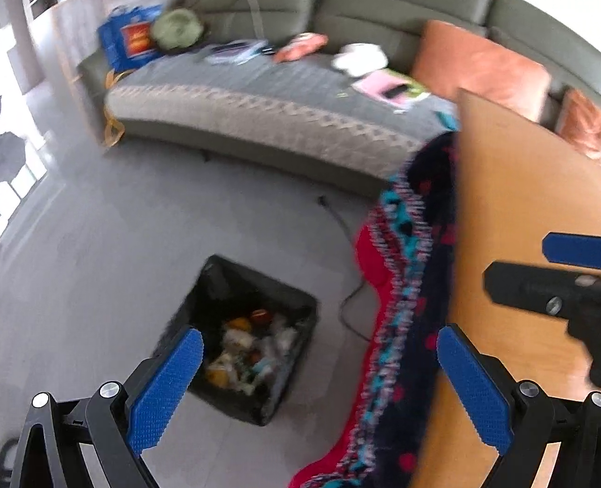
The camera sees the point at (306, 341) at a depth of 660 millimeters.
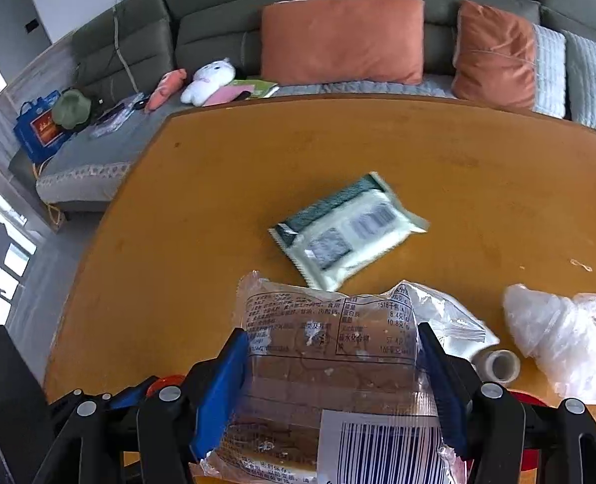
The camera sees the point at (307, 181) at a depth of 318 millimeters.
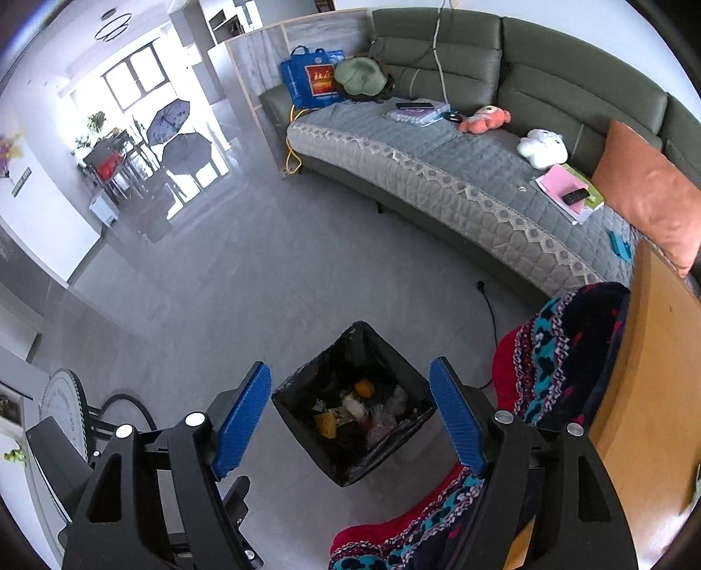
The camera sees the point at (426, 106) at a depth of 894 millimeters.
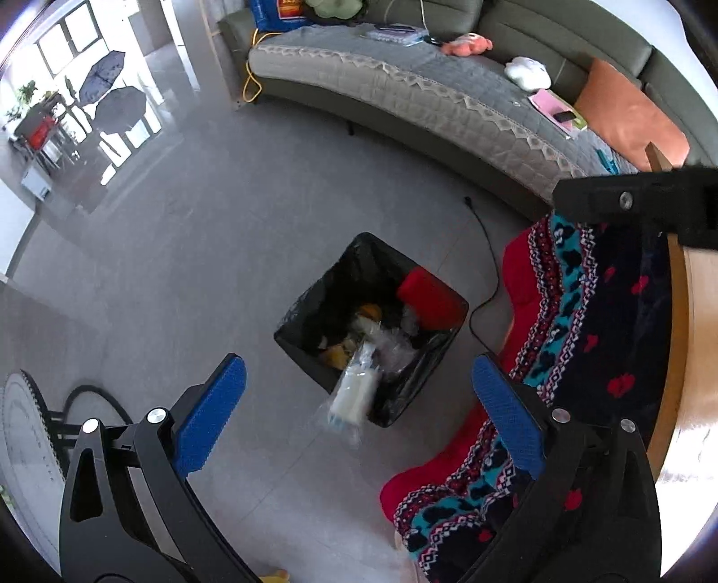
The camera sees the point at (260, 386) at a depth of 725 millimeters.
